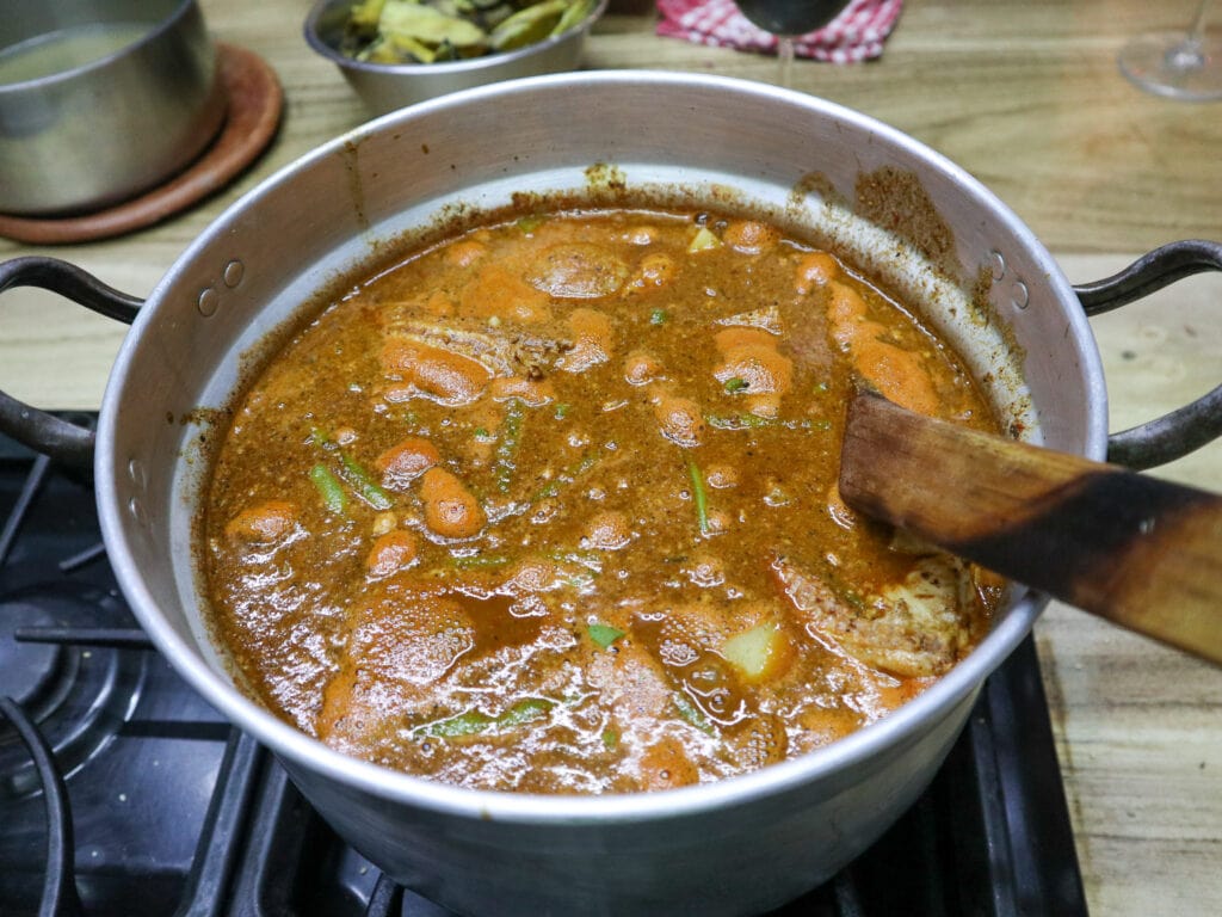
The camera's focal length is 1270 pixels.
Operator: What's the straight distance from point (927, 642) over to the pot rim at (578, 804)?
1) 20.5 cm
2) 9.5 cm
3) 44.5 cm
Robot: 1) 20.5 cm
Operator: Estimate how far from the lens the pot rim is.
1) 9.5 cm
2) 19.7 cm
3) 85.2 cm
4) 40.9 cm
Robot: 4) 40.9 cm
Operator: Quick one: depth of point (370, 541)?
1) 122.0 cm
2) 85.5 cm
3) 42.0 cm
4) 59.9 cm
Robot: 4) 59.9 cm
